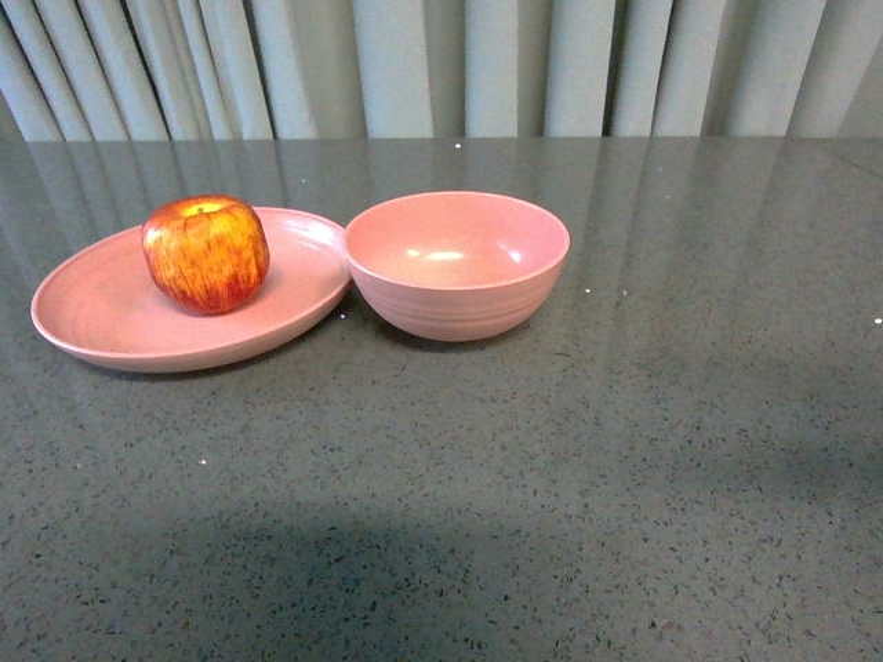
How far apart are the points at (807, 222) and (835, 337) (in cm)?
19.5
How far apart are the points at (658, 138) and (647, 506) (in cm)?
60.7
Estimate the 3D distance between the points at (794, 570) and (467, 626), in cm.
12.7
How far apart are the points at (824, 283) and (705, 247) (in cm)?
8.5
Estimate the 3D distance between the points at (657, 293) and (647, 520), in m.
0.197
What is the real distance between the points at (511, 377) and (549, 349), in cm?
3.6
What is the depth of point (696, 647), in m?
0.183
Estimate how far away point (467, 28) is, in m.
0.648
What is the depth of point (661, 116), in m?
0.696
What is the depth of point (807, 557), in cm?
20.9
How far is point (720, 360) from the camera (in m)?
0.314
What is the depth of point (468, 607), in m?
0.194
